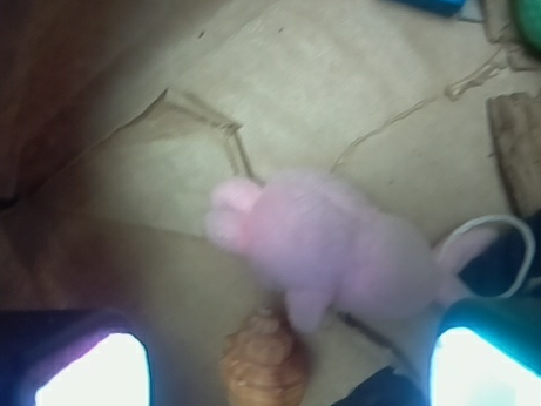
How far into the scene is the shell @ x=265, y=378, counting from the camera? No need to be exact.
5 in
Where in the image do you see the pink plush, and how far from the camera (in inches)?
x=325, y=248, 5 in
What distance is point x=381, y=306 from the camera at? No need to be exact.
5 in
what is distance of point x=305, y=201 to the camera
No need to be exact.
5 in
